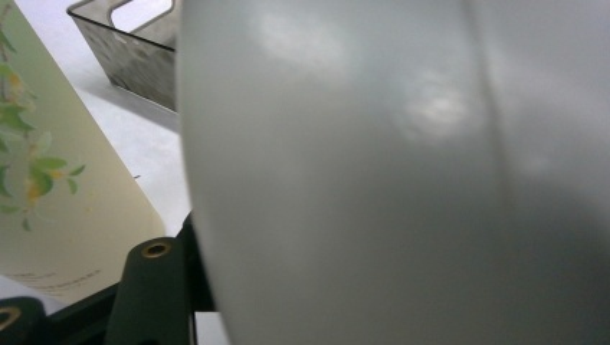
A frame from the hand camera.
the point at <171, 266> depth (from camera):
66 mm
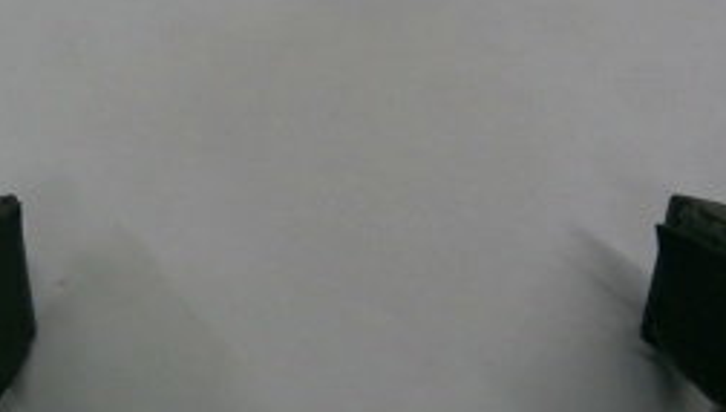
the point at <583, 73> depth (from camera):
121 mm
